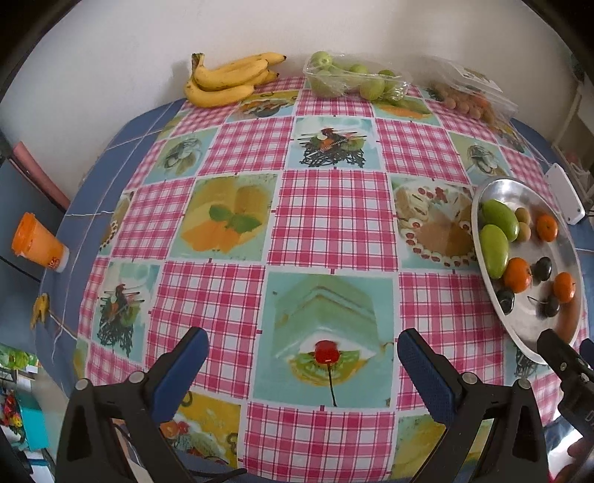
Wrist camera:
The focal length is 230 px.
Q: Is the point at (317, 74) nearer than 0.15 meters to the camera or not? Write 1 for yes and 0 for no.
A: 0
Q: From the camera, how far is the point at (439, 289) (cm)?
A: Estimated at 18 centimeters.
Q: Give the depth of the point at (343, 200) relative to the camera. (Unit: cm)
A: Close to 23 centimeters.
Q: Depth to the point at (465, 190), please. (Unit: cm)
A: It's roughly 22 centimeters from the lens.
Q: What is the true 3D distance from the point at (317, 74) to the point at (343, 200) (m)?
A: Roughly 0.23 meters in a straight line.
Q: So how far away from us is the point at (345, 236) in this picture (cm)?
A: I'd estimate 21 centimeters.
